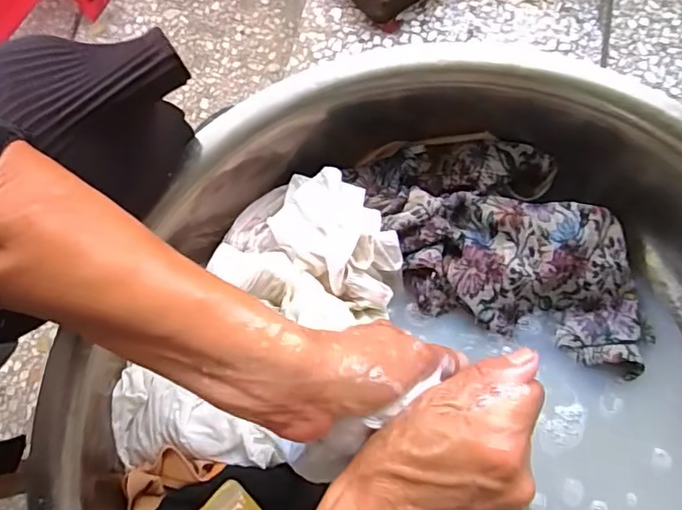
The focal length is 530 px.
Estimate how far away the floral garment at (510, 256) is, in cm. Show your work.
Endpoints: (341, 177), (631, 271)
Real span ≈ 30.4 cm
Span in pixels = √((631 − 341)² + (271 − 177)²) = 305 px
Distance from the camera = focal length × real span / span in pixels = 530 × 30.4 / 305 = 52.8 cm
